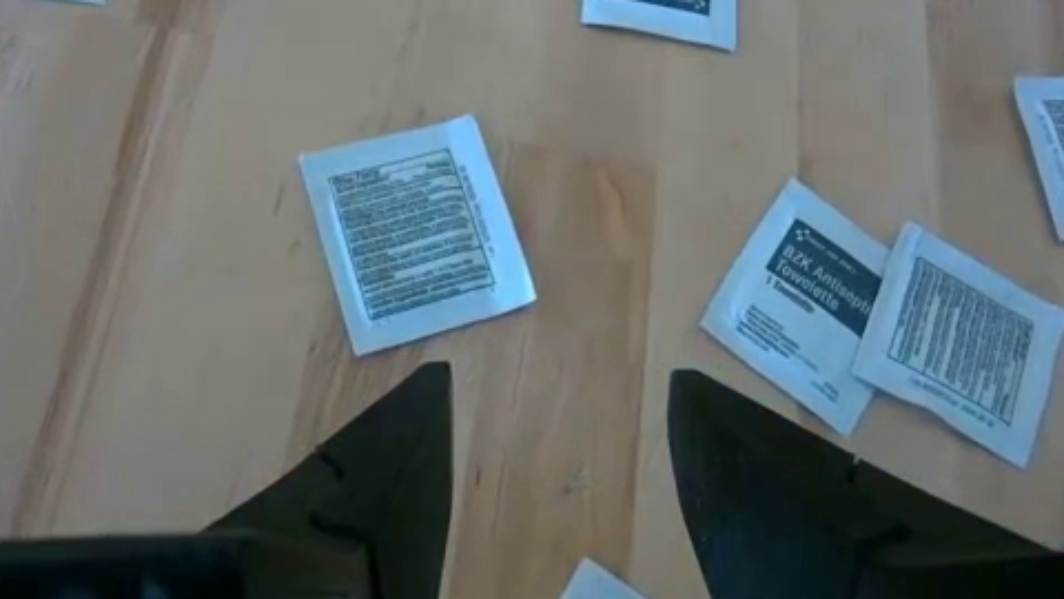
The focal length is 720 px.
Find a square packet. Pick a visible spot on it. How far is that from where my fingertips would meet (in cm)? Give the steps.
Where the fingertips would meet: pixel (571, 397), depth ≈ 11.0 cm
Square packet: pixel (417, 231), depth ≈ 19.1 cm
Ahead = object depth − fingertip depth = 19.1 − 11.0 = 8.1 cm
Right of the fingertips ≈ -3.3 cm
Down from the fingertips ≈ -3.0 cm
Straight-line distance = √(ahead² + right² + down²) = √(8.1² + (-3.3)² + (-3.0)²) = 9.2 cm
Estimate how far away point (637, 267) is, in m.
0.198
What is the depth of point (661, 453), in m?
0.184
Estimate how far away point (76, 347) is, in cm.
17.3
